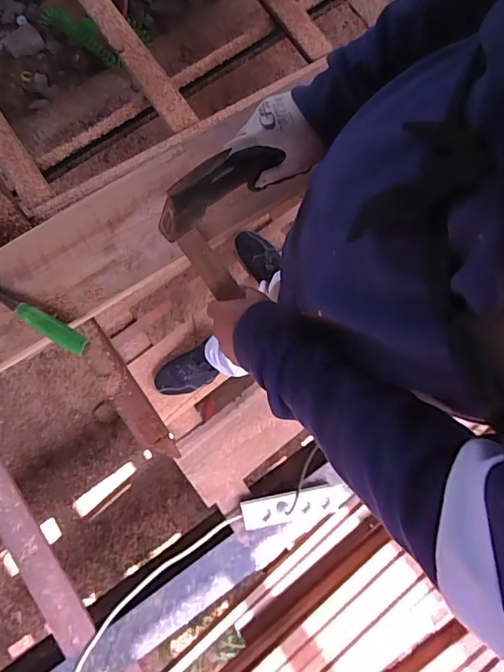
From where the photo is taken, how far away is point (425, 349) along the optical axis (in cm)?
29.5

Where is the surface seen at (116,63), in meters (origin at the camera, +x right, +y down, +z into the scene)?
(-0.743, -1.516, 2.135)

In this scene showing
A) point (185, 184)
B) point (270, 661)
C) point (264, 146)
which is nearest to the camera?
point (185, 184)

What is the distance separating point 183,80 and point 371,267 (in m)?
1.391

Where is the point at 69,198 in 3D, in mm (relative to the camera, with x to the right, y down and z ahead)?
(-556, -418, 1242)

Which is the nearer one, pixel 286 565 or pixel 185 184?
pixel 185 184

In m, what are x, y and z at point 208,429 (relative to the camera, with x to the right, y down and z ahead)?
(-0.131, 0.238, 1.320)

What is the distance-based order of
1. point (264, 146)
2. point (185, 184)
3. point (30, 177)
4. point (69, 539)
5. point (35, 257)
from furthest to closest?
point (69, 539) > point (30, 177) > point (35, 257) > point (264, 146) > point (185, 184)

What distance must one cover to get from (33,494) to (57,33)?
243.5 cm

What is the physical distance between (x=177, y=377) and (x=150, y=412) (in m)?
0.560

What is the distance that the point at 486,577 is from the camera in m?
0.294

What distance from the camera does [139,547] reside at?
7.664 feet

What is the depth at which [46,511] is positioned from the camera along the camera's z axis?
87.58 inches

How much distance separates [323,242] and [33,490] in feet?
7.543

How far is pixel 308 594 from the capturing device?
1.452 meters

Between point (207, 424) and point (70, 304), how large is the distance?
786 millimetres

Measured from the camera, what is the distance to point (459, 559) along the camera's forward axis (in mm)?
305

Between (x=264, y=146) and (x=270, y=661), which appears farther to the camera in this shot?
(x=270, y=661)

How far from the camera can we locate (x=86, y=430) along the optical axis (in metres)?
2.296

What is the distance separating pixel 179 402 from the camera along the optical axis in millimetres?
1310

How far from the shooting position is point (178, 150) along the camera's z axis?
61.0cm

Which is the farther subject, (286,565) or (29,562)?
(286,565)

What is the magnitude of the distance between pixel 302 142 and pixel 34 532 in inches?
51.47
